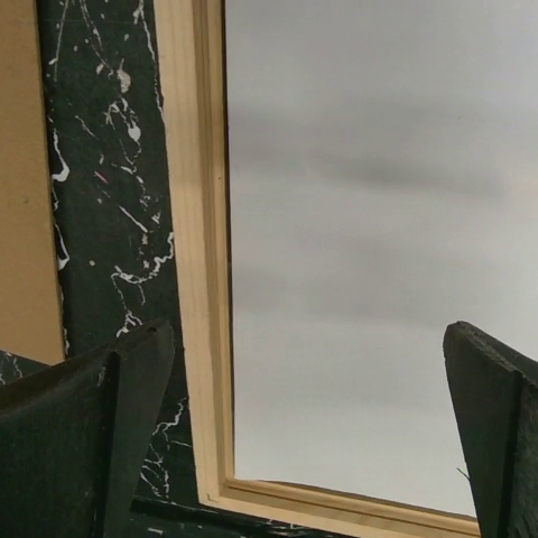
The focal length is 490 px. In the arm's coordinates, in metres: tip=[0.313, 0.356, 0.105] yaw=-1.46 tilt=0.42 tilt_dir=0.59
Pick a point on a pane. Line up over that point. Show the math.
Pane: pixel (520, 163)
Spot straight below the gripper: (349, 223)
Offset right in the image ≈ 0.070 m
Offset up in the image ≈ 0.031 m
Image right, in the arm's axes = (cos(yaw), sin(yaw)) = (cos(-1.46), sin(-1.46)) = (0.111, -0.994)
Image up, in the arm's axes = (-sin(yaw), cos(yaw)) = (0.994, 0.111)
Move = offset right × image right + offset up × image up = 0.070 × (0.111, -0.994) + 0.031 × (0.994, 0.111) = (0.039, -0.066) m
New position = tip + move = (0.313, 0.356) + (0.039, -0.066) = (0.352, 0.290) m
Distance to move = √(0.039² + (-0.066)²) = 0.077 m
Already lined up (within 0.02 m)? 0.077 ≥ 0.02, so no
